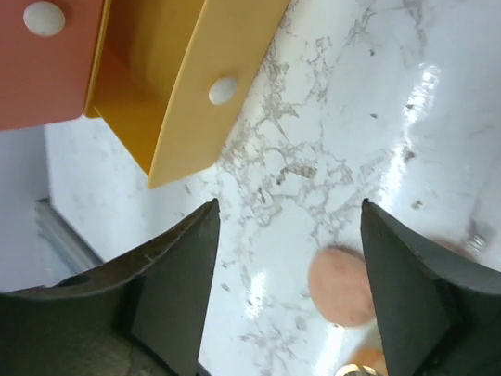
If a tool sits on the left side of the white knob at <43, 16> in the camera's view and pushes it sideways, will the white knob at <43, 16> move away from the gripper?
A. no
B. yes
A
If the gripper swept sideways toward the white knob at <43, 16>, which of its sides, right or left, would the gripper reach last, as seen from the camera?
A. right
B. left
B
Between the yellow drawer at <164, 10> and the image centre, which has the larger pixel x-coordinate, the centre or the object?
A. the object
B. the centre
B
